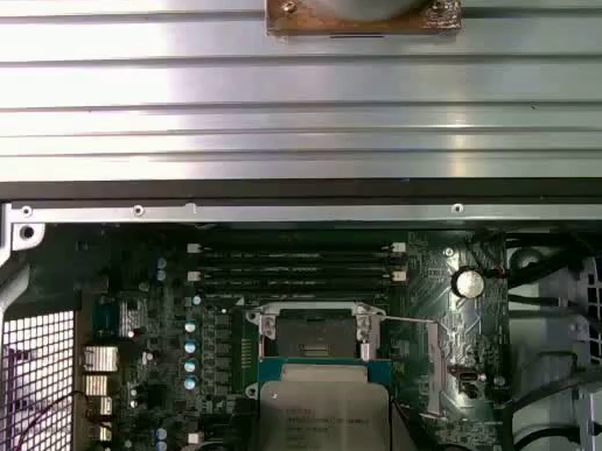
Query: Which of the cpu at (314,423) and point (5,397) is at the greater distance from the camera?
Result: point (5,397)
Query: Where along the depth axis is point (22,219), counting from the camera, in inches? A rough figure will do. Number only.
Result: 8
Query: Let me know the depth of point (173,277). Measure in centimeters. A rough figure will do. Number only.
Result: 34
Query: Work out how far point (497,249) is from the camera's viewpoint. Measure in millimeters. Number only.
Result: 345
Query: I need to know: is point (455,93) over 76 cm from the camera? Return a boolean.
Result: false
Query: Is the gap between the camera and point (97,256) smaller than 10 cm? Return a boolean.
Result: false
